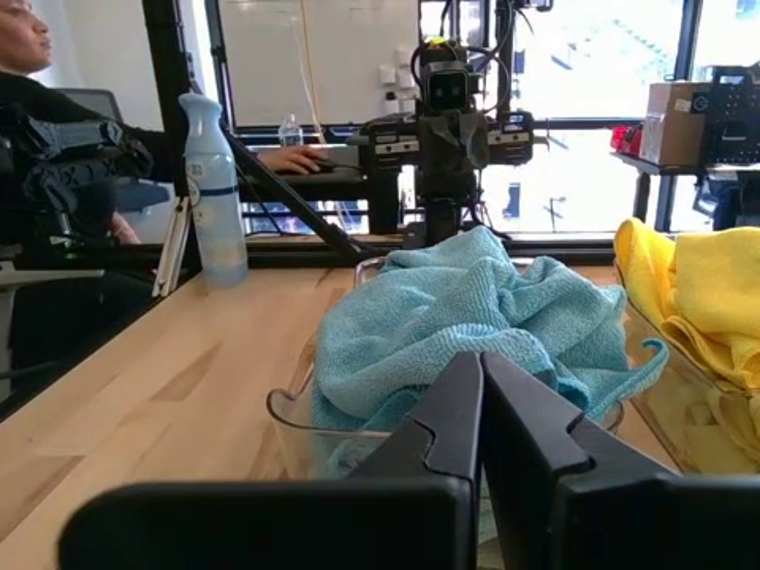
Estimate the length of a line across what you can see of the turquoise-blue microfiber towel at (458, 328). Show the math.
Actual size ≈ 17.1 cm
Edges: (319, 337), (619, 318)
Apparent size = sqrt((619 - 319)^2 + (337 - 318)^2) = 301 px
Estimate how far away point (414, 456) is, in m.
0.063
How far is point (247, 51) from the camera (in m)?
3.214
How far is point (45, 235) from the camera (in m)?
0.749
